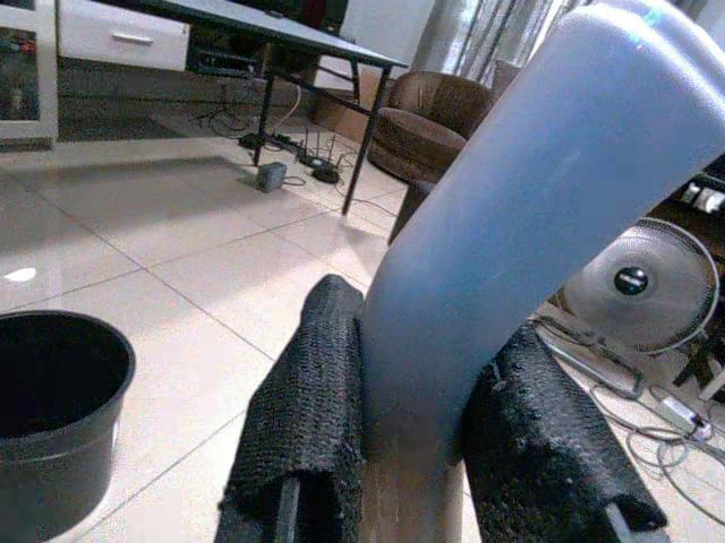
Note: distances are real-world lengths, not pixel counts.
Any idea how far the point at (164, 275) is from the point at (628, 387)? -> roughly 138.9cm
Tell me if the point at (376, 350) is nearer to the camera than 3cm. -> no
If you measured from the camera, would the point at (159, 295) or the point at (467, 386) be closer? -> the point at (467, 386)
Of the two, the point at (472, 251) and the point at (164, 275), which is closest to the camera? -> the point at (472, 251)
